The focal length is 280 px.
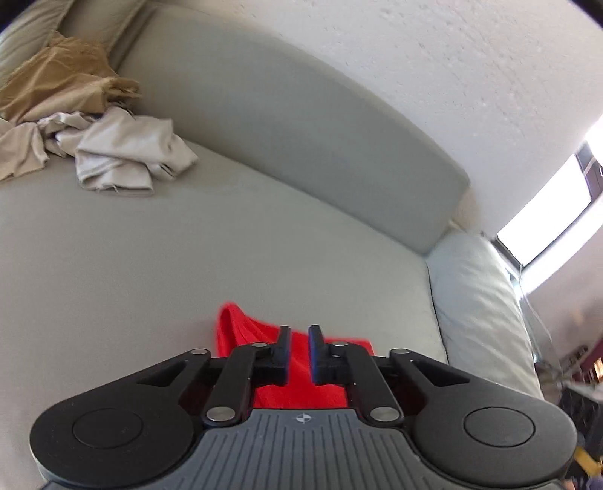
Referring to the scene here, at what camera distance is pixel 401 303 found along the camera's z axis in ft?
1.549

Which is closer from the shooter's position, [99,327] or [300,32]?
[99,327]

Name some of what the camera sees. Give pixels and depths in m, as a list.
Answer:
- sofa backrest [301,132]: 0.513 m
- pale cushion [478,302]: 0.537 m

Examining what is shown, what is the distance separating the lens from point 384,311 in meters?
0.431

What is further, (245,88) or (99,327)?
(245,88)

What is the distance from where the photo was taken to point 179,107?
1.489ft

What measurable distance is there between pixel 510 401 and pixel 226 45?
0.640 metres

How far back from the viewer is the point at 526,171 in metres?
0.653

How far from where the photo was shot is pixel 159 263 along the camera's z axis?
0.273 m

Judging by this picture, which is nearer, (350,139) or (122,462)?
(122,462)

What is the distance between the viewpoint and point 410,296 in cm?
50.6

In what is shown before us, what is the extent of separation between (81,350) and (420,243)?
0.683 m

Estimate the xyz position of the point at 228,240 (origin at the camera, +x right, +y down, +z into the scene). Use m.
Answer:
(-0.097, -0.031, 0.352)

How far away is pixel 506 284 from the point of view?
60.7 centimetres

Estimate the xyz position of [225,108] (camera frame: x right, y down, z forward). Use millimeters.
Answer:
(-155, -305, 473)

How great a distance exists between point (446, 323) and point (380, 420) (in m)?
0.551

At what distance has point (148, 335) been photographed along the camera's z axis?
0.714 feet

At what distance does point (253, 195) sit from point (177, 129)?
0.233 metres
